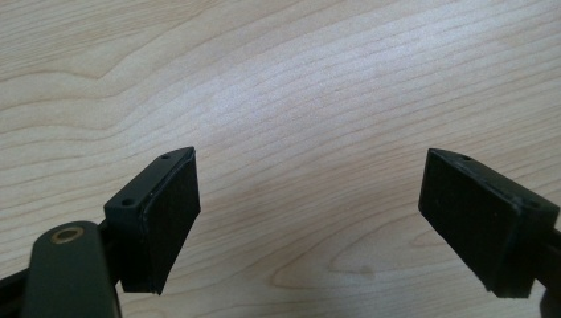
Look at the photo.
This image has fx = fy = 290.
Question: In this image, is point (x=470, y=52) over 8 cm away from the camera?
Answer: yes

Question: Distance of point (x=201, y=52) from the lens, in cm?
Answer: 14.8 cm

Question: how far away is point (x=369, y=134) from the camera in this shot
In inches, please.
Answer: 5.6 in

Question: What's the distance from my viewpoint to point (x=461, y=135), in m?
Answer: 0.139 m

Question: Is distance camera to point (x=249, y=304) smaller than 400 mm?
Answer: yes

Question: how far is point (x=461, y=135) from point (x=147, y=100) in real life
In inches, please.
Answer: 6.3 in

